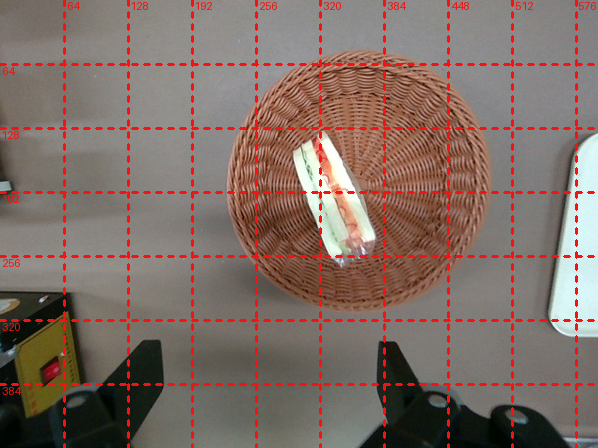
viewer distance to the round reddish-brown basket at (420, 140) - 43.4 centimetres
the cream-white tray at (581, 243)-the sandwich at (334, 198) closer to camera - the sandwich
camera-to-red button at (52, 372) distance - 48.1 centimetres
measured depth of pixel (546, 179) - 45.2 centimetres
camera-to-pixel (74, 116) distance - 46.9 centimetres
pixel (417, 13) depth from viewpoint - 42.0 centimetres
